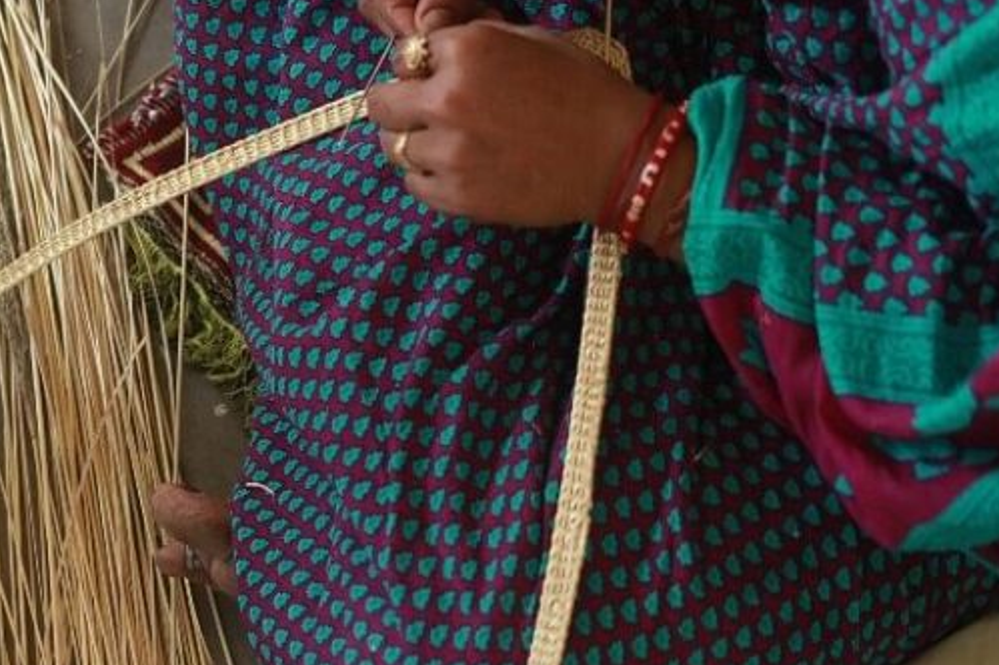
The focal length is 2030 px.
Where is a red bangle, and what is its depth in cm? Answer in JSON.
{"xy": [651, 177], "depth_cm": 82.5}
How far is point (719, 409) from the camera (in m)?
0.904
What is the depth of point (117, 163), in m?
1.140
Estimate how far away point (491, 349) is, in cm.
89.2
